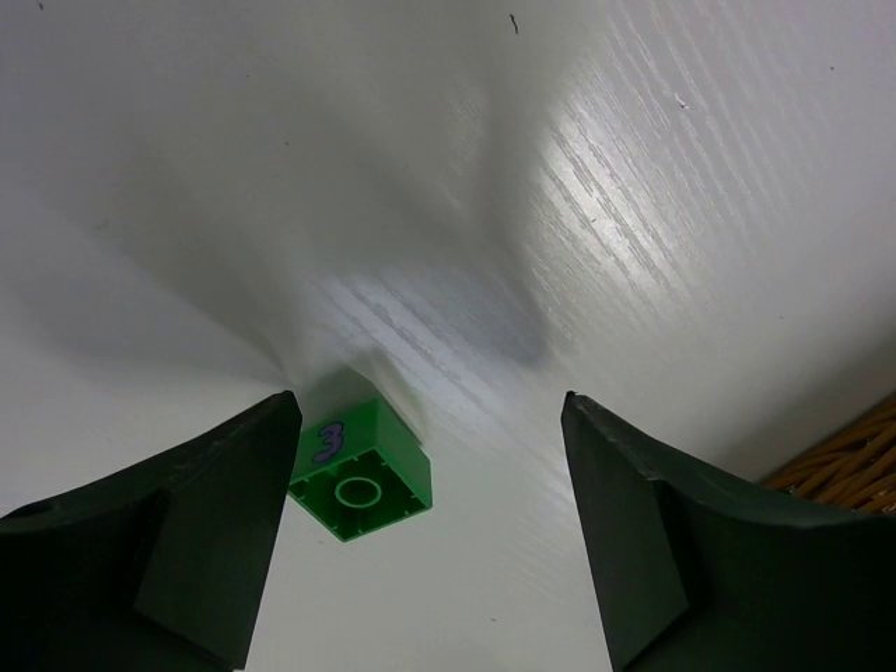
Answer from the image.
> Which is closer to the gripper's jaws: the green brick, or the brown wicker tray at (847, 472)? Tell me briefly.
Nearer: the green brick
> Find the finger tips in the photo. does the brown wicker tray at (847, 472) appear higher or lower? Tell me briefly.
The brown wicker tray at (847, 472) is lower in the photo.
